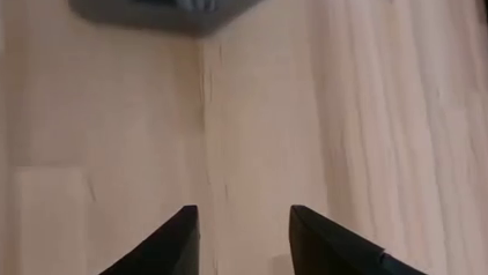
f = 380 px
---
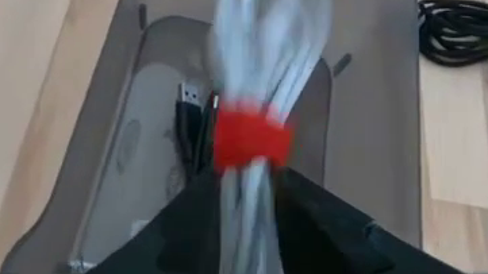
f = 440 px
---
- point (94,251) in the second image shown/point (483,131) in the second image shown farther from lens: Point (483,131) in the second image shown
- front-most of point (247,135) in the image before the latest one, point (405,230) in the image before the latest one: Point (247,135) in the image before the latest one
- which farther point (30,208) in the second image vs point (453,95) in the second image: Point (453,95) in the second image
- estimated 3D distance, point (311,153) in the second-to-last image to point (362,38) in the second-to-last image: 0.136 metres
